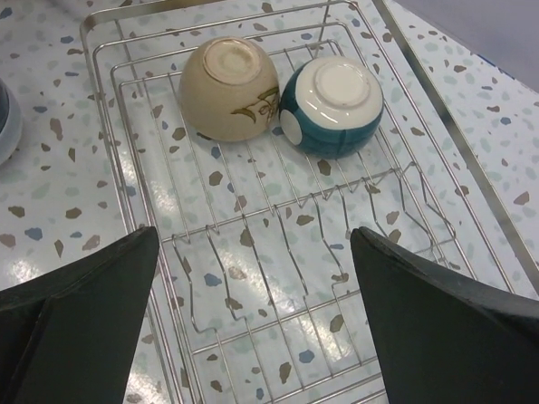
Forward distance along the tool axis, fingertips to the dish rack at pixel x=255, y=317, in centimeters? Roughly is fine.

Something like 5 centimeters.

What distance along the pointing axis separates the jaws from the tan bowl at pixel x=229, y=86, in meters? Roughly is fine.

Roughly 0.22 meters ahead of the tips.

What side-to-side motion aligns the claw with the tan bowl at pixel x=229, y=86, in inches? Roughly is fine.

Roughly 1 inch to the left for the tan bowl at pixel x=229, y=86.

